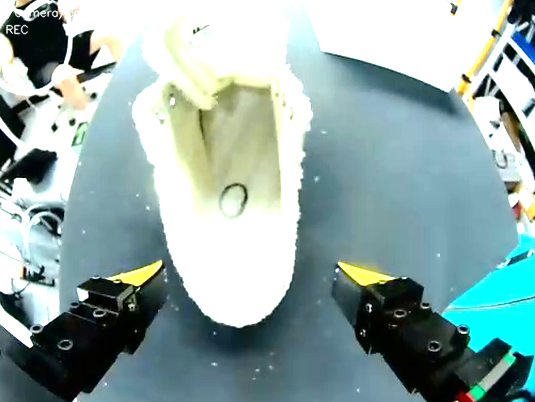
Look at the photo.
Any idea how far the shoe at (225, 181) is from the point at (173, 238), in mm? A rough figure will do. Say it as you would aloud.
Seventy-seven millimetres
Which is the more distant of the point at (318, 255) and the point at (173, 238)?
The point at (318, 255)
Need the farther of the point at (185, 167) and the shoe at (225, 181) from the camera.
The shoe at (225, 181)
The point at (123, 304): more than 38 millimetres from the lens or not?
Yes
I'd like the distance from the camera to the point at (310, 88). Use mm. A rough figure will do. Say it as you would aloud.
Two hundred fifty-five millimetres
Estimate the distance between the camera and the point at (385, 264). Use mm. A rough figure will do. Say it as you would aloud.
One hundred eighty-one millimetres
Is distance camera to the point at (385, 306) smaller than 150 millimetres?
Yes
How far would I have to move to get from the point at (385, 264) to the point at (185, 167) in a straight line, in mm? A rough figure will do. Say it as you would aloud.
One hundred eighty-seven millimetres
